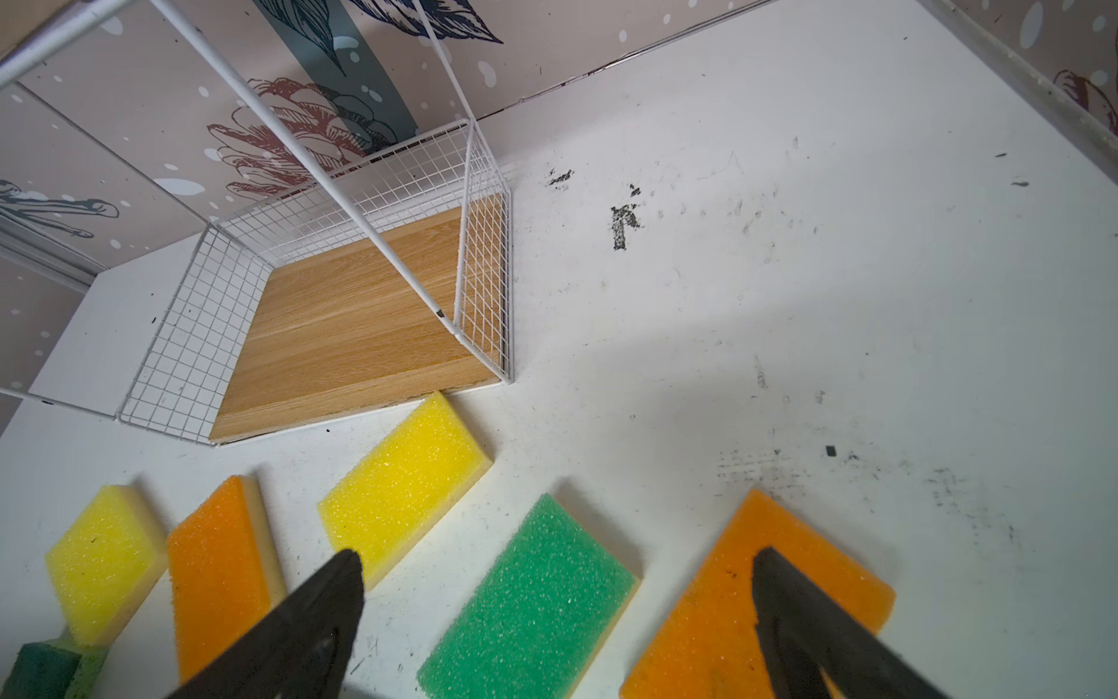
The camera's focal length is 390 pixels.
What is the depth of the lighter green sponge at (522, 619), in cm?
20.1
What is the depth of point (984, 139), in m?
0.27
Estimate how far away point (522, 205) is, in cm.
38.7
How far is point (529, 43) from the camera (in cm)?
45.6
